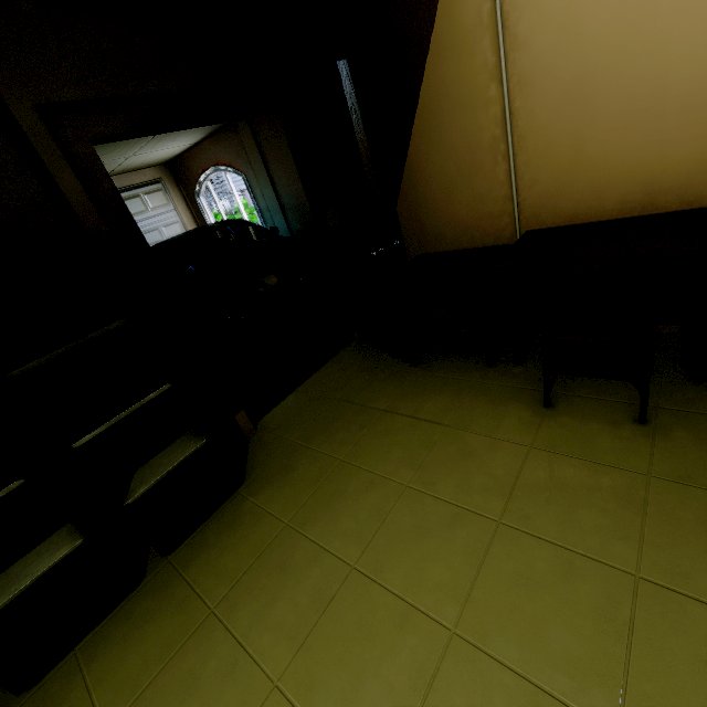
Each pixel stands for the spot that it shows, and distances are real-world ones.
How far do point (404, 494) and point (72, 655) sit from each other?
178 cm

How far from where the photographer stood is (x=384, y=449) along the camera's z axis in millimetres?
2250

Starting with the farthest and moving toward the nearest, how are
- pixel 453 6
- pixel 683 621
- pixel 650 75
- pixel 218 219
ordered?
pixel 218 219
pixel 453 6
pixel 650 75
pixel 683 621

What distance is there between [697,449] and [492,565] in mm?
1117

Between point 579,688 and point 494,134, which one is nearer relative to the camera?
point 579,688

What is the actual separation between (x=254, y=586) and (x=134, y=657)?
58 cm

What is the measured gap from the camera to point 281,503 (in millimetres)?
2125

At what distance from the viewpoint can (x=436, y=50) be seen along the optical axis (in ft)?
7.57

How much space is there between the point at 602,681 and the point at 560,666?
4.4 inches

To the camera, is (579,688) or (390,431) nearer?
(579,688)

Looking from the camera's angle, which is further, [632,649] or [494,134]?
[494,134]

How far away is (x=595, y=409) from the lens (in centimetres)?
201

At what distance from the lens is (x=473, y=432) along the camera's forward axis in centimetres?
214

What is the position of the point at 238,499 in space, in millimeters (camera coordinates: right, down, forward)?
(-737, 935, 2258)

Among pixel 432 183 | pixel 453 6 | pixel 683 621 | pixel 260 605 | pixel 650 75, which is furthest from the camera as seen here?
pixel 432 183

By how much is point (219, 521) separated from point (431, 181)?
9.34 ft

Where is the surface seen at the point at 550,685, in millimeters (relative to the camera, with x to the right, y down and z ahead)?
(629, 1058, 1127)

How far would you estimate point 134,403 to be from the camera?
72.2 inches

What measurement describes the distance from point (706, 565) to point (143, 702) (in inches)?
87.7

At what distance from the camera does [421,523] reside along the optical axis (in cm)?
174

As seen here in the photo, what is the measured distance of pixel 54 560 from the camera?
5.35ft

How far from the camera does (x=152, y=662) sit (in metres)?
1.56

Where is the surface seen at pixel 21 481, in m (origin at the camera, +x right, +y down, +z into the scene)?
(-1.43, 0.55, 1.52)
